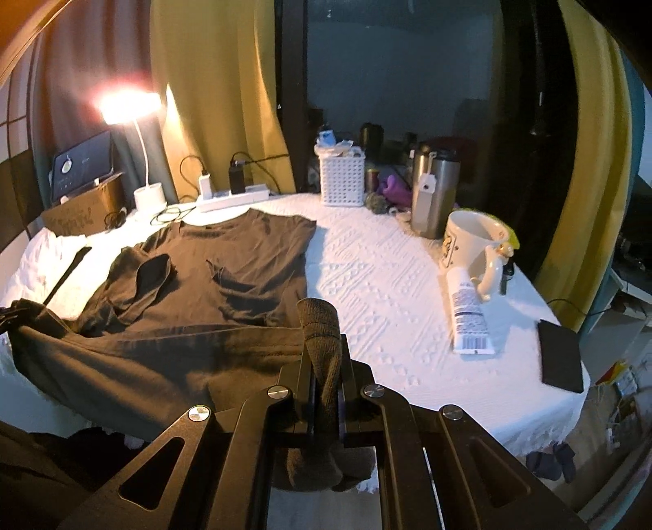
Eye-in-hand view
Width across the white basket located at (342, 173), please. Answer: 0.095 meters
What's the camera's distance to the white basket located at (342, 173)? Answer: 0.504 meters
